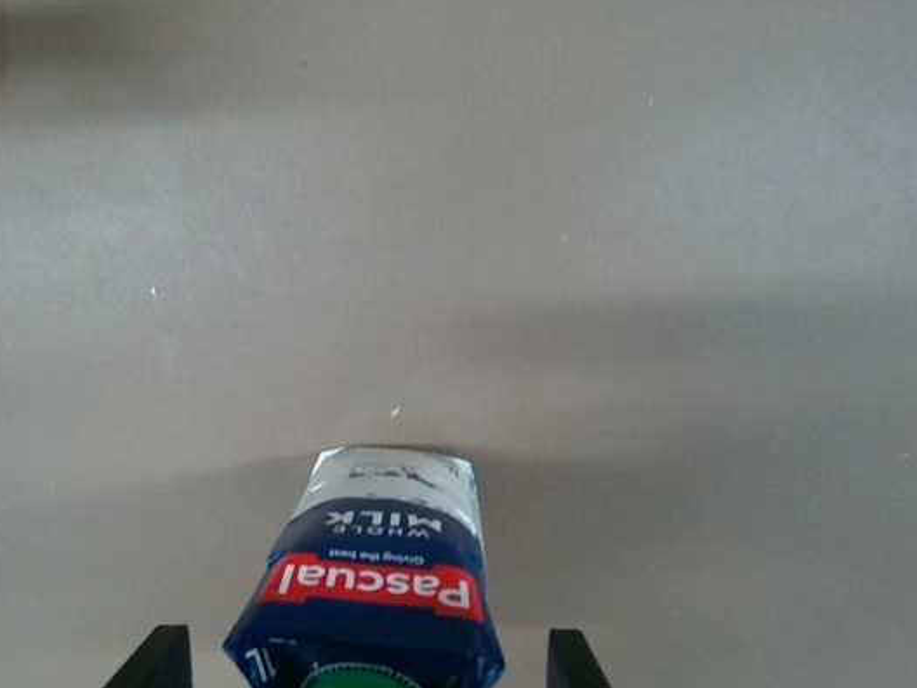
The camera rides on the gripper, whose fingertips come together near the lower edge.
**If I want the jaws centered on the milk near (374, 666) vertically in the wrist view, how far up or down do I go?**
up: 0.6 centimetres

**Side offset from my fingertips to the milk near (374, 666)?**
right: 0.2 centimetres

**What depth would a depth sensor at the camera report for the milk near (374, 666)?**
roughly 15.4 centimetres

